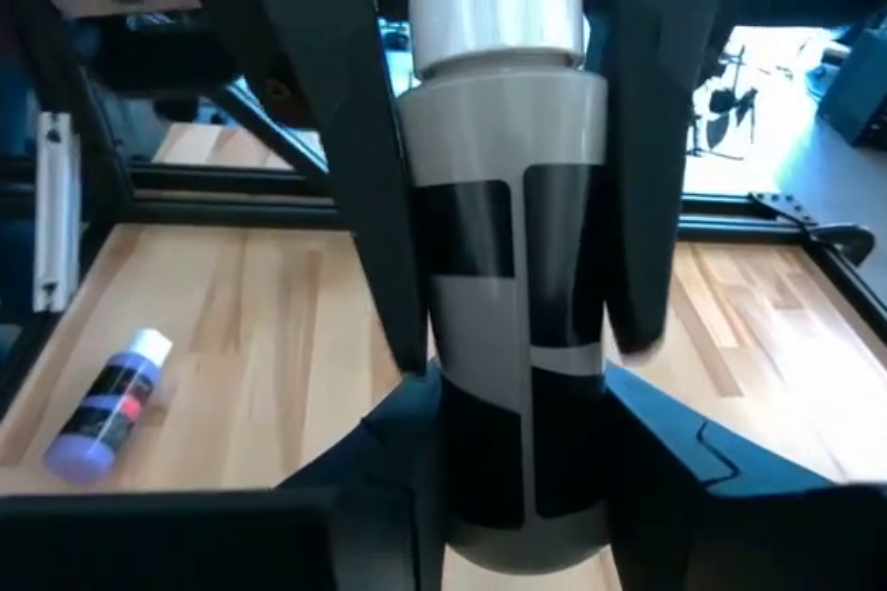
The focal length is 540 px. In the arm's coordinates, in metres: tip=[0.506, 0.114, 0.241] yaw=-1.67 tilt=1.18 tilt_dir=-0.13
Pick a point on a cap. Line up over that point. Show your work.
Cap: pixel (498, 30)
Spot straight below the gripper: (531, 382)
Gap right in the picture ≈ -0.013 m
Gap up in the picture ≈ 0.010 m
Picture right, in the arm's axes = (cos(yaw), sin(yaw)) = (cos(-1.67), sin(-1.67)) = (-0.099, -0.995)
Picture up, in the arm's axes = (-sin(yaw), cos(yaw)) = (0.995, -0.099)
Move = gap right * picture right + gap up * picture up = -0.013 * (-0.099, -0.995) + 0.010 * (0.995, -0.099) = (0.011, 0.012) m
Target = tip + move = (0.506, 0.114) + (0.011, 0.012) = (0.517, 0.126) m
Distance to move = sqrt(0.011^2 + 0.012^2) = 0.016 m
Lined up to begin with (within 0.02 m)? 0.016 < 0.02, so yes
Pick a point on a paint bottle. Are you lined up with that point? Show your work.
Paint bottle: pixel (506, 296)
Spot straight below the gripper: (531, 382)
Gap right in the picture ≈ -0.009 m
Gap up in the picture ≈ -0.011 m (measured parallel to the ground, though from here the point appears above the landing spot)
Picture right, in the arm's axes = (cos(yaw), sin(yaw)) = (cos(-1.67), sin(-1.67)) = (-0.099, -0.995)
Picture up, in the arm's axes = (-sin(yaw), cos(yaw)) = (0.995, -0.099)
Move = gap right * picture right + gap up * picture up = -0.009 * (-0.099, -0.995) + (-0.011) * (0.995, -0.099) = (-0.010, 0.010) m
Target = tip + move = (0.506, 0.114) + (-0.010, 0.010) = (0.496, 0.124) m
Distance to move = sqrt((-0.010)^2 + 0.010^2) = 0.014 m
Lined up (within 0.02 m)? 0.014 < 0.02, so yes
